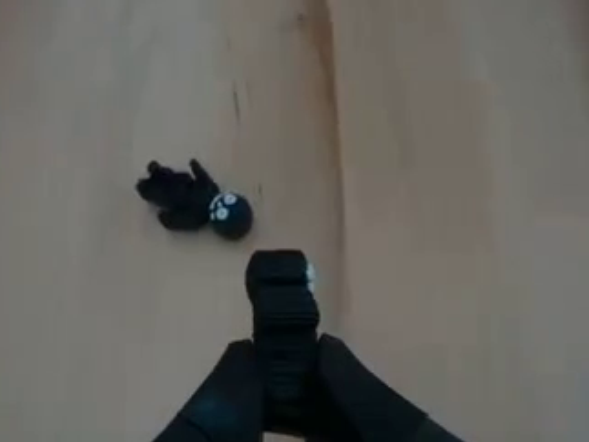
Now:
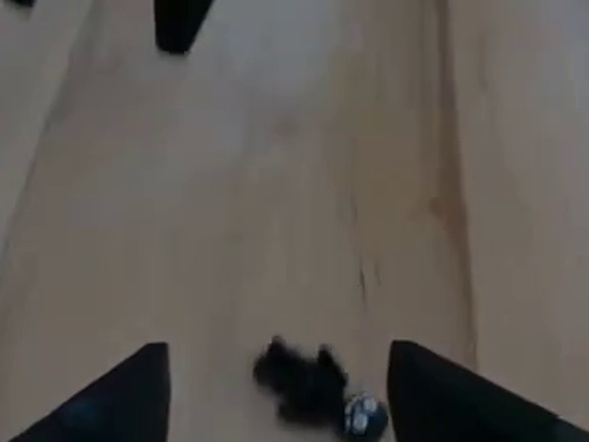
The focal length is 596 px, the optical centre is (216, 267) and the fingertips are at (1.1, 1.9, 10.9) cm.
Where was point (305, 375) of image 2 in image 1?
[178, 186]
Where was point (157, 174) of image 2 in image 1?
[52, 40]
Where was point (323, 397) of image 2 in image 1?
[193, 200]
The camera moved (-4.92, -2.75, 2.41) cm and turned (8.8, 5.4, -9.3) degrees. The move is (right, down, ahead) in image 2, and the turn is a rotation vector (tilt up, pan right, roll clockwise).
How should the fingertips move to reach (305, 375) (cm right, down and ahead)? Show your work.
In image 1: (178, 186)
Lens distortion: small
With the camera's turn undone = (178, 186) rotated by (-8.8, -5.4, 9.3) degrees = (128, 268)
Disparity in x = 128 - 305 = -177 px
Pixels from centre = 128 - 216 = -88 px
Depth = (focal length * move right - pixels from centre * move ahead) / disparity = (596 * (-4.92) - (-88) * 2.41) / (-177) = (-2932.32 - (-212.08)) / (-177) = -2720.24 / (-177) = 15.4 cm
Right of the camera = (x - centre x) * depth / focal length = (305 - 216) * 15.4 / 596 = 2.3 cm
Down from the camera = (y - centre y) * depth / focal length = (375 - 267) * 15.4 / 596 = 2.8 cm
From the fingertips = (right, down, depth) - fingertips = (2.3, 2.8, 15.4) - (1.1, 1.9, 10.9) = (1.2, 0.9, 4.5) cm
Between the fingers? no
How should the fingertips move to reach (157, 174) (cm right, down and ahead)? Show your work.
In image 1: (52, 40)
Lens distortion: small
With the camera's turn undone = (52, 40) rotated by (-8.8, -5.4, 9.3) degrees = (31, 108)
Disparity in x = 31 - 157 = -126 px
Pixels from centre = 31 - 216 = -185 px
Depth = (focal length * move right - pixels from centre * move ahead) / disparity = (596 * (-4.92) - (-185) * 2.41) / (-126) = (-2932.32 - (-445.85)) / (-126) = -2486.47 / (-126) = 19.7 cm
Right of the camera = (x - centre x) * depth / focal length = (157 - 216) * 19.7 / 596 = -2.0 cm
Down from the camera = (y - centre y) * depth / focal length = (174 - 267) * 19.7 / 596 = -3.1 cm
From the fingertips = (right, down, depth) - fingertips = (-2.0, -3.1, 19.7) - (1.1, 1.9, 10.9) = (-3.1, -5.0, 8.8) cm
Between the fingers? no
